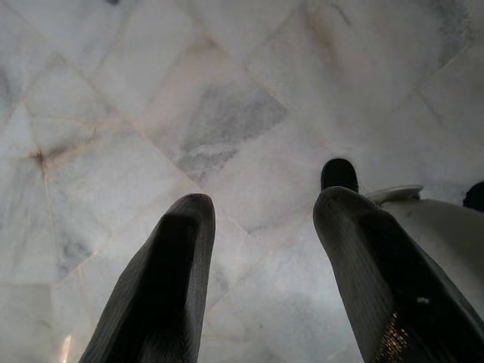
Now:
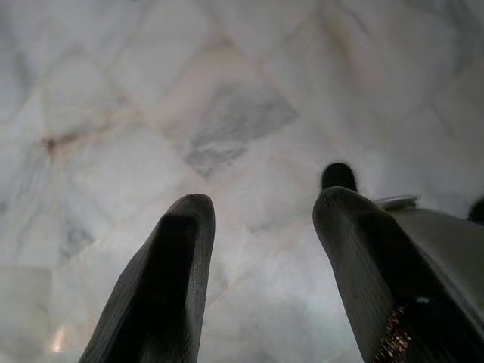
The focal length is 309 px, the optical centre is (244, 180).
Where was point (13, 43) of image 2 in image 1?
out of view
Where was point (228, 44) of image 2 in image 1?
[213, 46]
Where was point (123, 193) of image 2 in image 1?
[117, 203]
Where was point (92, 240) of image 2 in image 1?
[89, 251]
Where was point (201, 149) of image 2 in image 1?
[193, 153]
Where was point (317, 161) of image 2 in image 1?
[310, 159]
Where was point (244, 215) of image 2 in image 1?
[240, 216]
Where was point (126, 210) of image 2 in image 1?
[121, 220]
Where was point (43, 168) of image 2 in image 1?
[34, 182]
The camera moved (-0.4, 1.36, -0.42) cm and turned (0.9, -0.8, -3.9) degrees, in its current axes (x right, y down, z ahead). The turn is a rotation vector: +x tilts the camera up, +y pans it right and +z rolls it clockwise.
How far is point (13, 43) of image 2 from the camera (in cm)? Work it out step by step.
Match in image 1: out of view, so can't triangulate
Estimated depth ≈ 85.4 cm
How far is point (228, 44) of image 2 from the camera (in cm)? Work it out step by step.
Match in image 1: (213, 46)
Lens distortion: small
With the camera's turn undone = (213, 46) rotated by (-0.9, 0.8, 3.9) degrees = (226, 50)
Shift in y = 50 - 44 = 6 px, too small to triangulate
Estimated depth ≈ 69.9 cm
